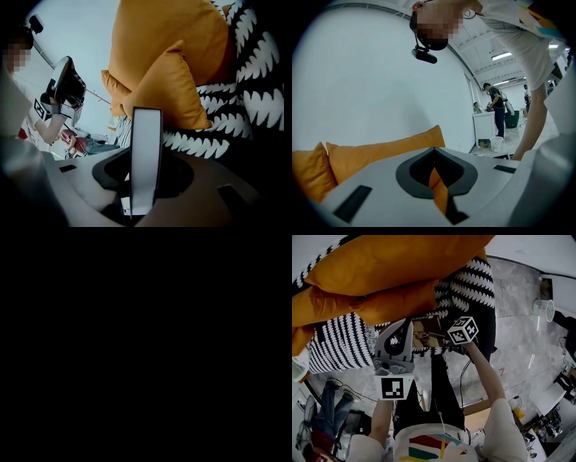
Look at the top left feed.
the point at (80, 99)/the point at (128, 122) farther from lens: The point at (128, 122)
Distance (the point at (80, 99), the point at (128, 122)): 55.5 cm
